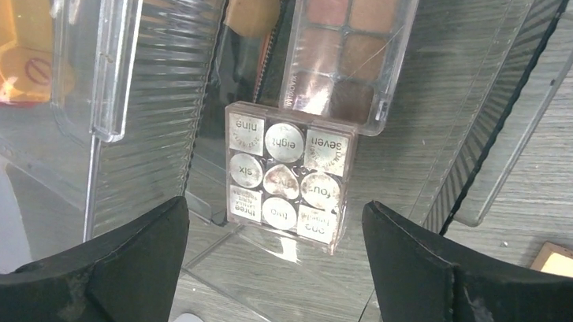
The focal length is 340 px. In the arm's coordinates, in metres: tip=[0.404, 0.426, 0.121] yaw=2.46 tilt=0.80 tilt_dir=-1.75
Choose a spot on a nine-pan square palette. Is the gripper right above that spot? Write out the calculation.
Nine-pan square palette: at (286, 176)
Going straight down, the gripper lands at: (295, 195)
Error right in the picture ≈ -0.003 m
Error up in the picture ≈ 0.009 m
Picture right, in the arm's axes = (cos(yaw), sin(yaw)) = (cos(2.46), sin(2.46)) = (-0.777, 0.630)
Picture up, in the arm's axes = (-sin(yaw), cos(yaw)) = (-0.630, -0.777)
Move = error right · picture right + error up · picture up = -0.003 · (-0.777, 0.630) + 0.009 · (-0.630, -0.777) = (-0.003, -0.009) m
Target = tip + move = (0.404, 0.426) + (-0.003, -0.009) = (0.401, 0.417) m
Length of the move = √((-0.003)² + (-0.009)²) = 0.009 m
Lined up (within 0.02 m)? 0.009 < 0.02, so yes
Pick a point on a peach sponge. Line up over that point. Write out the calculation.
Peach sponge: at (254, 5)
Going straight down, the gripper lands at: (295, 195)
Error right in the picture ≈ -0.031 m
Error up in the picture ≈ 0.096 m
Picture right, in the arm's axes = (cos(yaw), sin(yaw)) = (cos(2.46), sin(2.46)) = (-0.777, 0.630)
Picture up, in the arm's axes = (-sin(yaw), cos(yaw)) = (-0.630, -0.777)
Move = error right · picture right + error up · picture up = -0.031 · (-0.777, 0.630) + 0.096 · (-0.630, -0.777) = (-0.036, -0.094) m
Target = tip + move = (0.404, 0.426) + (-0.036, -0.094) = (0.368, 0.332) m
Length of the move = √((-0.036)² + (-0.094)²) = 0.101 m
Lined up to begin with (within 0.02 m)? 0.101 ≥ 0.02, so no
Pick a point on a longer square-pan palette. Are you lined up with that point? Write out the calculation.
Longer square-pan palette: at (350, 38)
Going straight down, the gripper lands at: (295, 195)
Error right in the picture ≈ 0.022 m
Error up in the picture ≈ 0.074 m
Picture right, in the arm's axes = (cos(yaw), sin(yaw)) = (cos(2.46), sin(2.46)) = (-0.777, 0.630)
Picture up, in the arm's axes = (-sin(yaw), cos(yaw)) = (-0.630, -0.777)
Move = error right · picture right + error up · picture up = 0.022 · (-0.777, 0.630) + 0.074 · (-0.630, -0.777) = (-0.064, -0.044) m
Target = tip + move = (0.404, 0.426) + (-0.064, -0.044) = (0.340, 0.382) m
Length of the move = √((-0.064)² + (-0.044)²) = 0.078 m
Lined up (within 0.02 m)? 0.078 ≥ 0.02, so no
